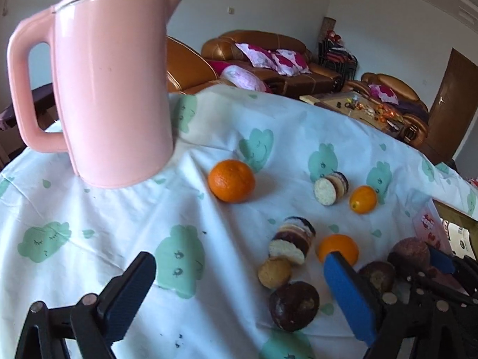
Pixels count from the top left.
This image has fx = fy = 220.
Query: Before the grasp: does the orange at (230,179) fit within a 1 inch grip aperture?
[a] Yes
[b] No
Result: [b]
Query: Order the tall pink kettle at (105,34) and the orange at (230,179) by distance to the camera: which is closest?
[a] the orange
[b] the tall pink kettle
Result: [b]
